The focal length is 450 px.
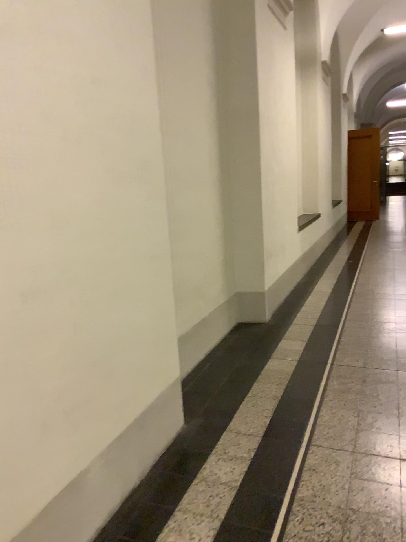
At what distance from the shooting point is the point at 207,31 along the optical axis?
11.1 ft

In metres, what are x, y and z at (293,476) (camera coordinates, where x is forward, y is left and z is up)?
(1.97, -0.40, -0.93)

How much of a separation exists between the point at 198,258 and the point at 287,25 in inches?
117

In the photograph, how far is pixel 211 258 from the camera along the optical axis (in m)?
3.57

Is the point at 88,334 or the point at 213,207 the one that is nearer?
the point at 88,334

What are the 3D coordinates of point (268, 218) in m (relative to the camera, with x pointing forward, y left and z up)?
(4.17, -0.62, 0.44)

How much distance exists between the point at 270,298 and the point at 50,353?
10.2 feet

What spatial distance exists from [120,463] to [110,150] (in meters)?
1.29

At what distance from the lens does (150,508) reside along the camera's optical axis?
182cm

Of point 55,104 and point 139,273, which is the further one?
point 139,273

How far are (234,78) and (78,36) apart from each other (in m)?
2.42

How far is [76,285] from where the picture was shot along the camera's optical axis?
5.24 feet

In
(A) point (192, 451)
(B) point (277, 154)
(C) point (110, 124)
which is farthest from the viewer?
(B) point (277, 154)

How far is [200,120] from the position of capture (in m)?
3.33

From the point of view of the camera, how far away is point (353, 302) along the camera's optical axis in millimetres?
4434

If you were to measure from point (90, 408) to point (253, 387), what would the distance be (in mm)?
1388

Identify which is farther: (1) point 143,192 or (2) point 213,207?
(2) point 213,207

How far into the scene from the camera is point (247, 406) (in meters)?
2.60

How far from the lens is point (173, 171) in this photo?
9.59 feet

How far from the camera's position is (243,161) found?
13.0ft

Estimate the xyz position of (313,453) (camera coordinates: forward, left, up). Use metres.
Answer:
(2.12, -0.52, -0.89)

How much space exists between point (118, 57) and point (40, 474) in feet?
5.17

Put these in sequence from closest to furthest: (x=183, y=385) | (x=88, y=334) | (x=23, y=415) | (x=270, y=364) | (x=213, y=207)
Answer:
(x=23, y=415), (x=88, y=334), (x=183, y=385), (x=270, y=364), (x=213, y=207)
